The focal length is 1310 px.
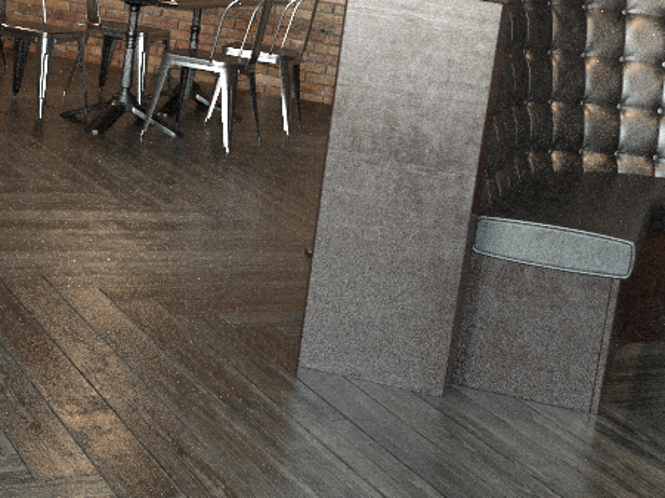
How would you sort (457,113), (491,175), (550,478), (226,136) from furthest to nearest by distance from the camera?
1. (226,136)
2. (491,175)
3. (457,113)
4. (550,478)

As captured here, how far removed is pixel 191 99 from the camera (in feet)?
28.0

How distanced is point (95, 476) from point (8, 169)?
312 cm

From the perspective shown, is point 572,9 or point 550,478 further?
point 572,9

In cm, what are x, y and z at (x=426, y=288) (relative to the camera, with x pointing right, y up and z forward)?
(26, -11, 361)

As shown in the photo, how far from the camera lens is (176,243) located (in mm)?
4915

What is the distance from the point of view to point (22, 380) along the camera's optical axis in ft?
11.1

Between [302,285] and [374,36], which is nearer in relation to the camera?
[374,36]

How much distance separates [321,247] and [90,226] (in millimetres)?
1575

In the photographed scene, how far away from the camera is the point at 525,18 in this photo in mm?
4363

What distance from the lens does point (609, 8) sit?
184 inches

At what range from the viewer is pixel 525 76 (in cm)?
437

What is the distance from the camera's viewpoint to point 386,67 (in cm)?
352

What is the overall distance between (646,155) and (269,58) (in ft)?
10.9

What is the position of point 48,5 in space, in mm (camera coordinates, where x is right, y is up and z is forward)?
(-2101, 1805, 9698)

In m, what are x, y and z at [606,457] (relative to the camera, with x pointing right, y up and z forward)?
(0.70, -0.53, 3.38)

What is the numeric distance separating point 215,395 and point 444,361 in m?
0.64

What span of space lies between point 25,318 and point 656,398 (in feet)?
6.09

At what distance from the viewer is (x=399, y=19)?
3482 mm

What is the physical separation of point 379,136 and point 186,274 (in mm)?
1210

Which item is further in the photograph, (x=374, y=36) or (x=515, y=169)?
(x=515, y=169)

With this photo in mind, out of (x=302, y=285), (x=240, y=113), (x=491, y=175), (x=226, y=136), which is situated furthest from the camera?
(x=240, y=113)

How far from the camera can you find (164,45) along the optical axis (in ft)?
26.8
